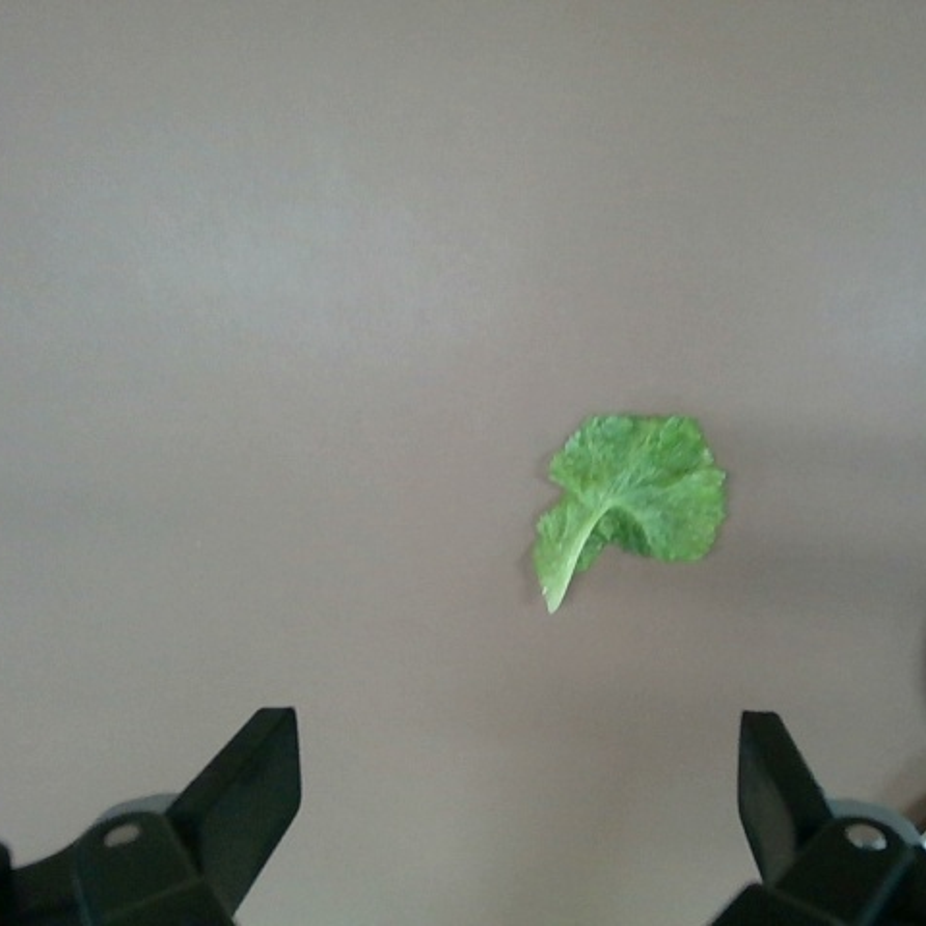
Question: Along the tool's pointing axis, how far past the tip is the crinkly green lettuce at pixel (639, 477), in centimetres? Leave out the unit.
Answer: 39.0

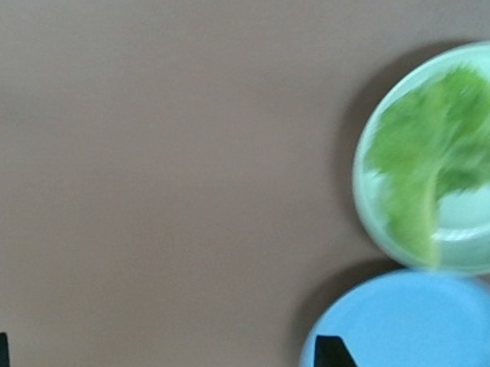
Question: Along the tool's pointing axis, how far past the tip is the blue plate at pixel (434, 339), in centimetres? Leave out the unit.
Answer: 32.2

